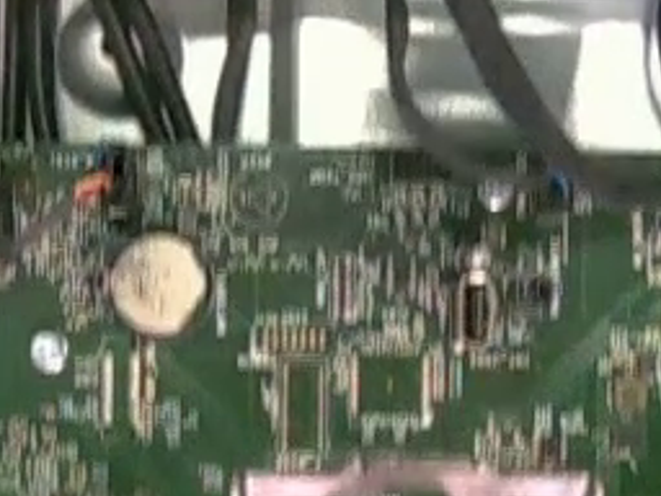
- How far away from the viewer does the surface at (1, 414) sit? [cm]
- It's about 21.8 cm away.
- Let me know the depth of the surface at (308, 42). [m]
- 0.241 m from the camera.
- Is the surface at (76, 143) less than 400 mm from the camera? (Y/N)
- Y.
